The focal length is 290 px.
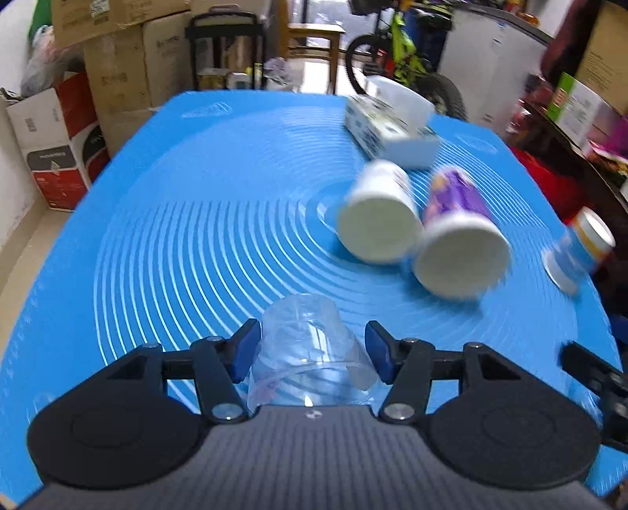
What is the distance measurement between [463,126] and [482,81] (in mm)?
935

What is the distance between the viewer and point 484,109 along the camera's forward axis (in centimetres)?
112.9

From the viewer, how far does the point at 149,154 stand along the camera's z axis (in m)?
0.346

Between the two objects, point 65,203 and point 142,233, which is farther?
point 65,203

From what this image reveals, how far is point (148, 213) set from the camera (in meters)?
0.276

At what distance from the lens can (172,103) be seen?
1.520 ft

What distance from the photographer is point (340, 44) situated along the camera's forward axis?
1.494 meters

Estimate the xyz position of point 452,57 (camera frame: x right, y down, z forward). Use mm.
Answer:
(826, -1198, 1306)

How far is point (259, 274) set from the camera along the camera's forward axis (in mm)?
245

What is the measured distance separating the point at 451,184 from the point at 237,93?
45.0 cm

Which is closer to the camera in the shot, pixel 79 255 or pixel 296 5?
pixel 79 255

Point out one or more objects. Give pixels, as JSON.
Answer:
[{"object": "clear cup", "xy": [310, 349]}]

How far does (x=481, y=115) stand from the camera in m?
1.156

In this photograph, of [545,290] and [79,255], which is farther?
[545,290]

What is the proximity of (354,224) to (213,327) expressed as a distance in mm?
139

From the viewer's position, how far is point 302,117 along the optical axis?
1.437 feet

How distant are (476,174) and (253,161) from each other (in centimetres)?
33.1

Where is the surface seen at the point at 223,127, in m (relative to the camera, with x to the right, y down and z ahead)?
(-0.140, -0.197, 0.400)
